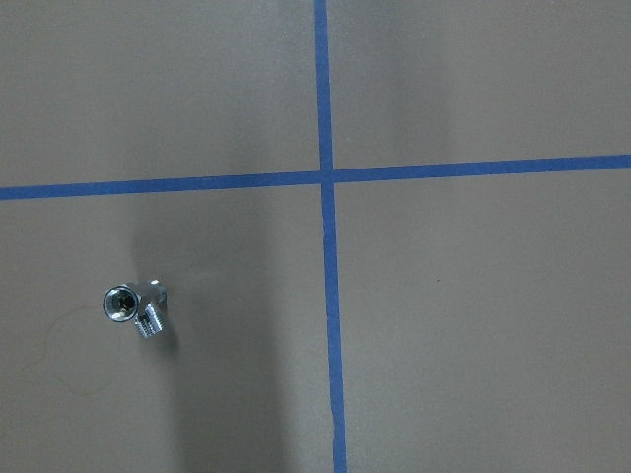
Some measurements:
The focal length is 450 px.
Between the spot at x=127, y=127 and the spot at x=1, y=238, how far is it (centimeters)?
13.5 centimeters.
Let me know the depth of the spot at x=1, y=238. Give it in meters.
0.362 meters.
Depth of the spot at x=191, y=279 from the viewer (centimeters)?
35.8 centimeters.
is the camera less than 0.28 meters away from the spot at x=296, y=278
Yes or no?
No.
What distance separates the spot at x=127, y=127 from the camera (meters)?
0.357 meters.
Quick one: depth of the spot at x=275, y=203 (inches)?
14.0 inches.
